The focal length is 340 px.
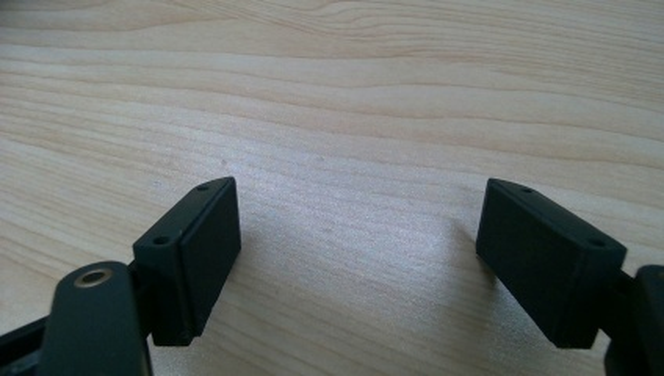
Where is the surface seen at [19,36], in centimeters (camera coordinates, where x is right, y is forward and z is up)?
(-13.3, 14.5, 6.5)

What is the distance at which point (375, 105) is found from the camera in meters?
0.127

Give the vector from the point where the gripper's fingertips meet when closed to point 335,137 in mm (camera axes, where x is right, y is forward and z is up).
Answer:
(-7, 8, 27)

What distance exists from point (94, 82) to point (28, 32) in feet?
0.156

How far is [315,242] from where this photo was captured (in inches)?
4.00

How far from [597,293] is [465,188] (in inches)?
2.05

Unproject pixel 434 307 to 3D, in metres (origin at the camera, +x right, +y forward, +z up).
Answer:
(0.028, 0.093, -0.032)

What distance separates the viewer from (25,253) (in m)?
0.101

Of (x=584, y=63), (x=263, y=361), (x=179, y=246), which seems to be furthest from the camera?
(x=584, y=63)

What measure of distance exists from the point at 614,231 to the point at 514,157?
0.036 m

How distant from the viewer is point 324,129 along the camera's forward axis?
122mm

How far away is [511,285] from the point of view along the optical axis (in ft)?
0.255

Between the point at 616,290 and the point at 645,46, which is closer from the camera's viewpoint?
the point at 616,290

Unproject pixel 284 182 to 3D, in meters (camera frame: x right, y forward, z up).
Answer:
(-0.015, 0.111, 0.002)

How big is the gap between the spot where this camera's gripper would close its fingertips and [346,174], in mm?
13

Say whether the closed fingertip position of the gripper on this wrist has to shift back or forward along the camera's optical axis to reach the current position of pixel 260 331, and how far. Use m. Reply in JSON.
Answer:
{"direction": "back", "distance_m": 0.023}

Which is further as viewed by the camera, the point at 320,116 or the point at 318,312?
the point at 320,116

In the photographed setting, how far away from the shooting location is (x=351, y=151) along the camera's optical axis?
11.7cm

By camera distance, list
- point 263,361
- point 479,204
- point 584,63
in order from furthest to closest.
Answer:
point 584,63
point 479,204
point 263,361

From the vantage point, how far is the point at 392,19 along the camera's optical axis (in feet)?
0.493

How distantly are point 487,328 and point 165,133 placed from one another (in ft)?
0.394

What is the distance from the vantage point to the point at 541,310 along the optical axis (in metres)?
0.070

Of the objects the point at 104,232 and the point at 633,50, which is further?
the point at 633,50

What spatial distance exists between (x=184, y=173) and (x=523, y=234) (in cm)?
10.1

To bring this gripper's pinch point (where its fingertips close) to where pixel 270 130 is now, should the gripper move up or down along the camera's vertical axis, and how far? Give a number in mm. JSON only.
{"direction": "up", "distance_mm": 29}

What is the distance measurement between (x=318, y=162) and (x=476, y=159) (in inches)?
2.13

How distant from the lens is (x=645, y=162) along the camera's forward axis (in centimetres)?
11.6
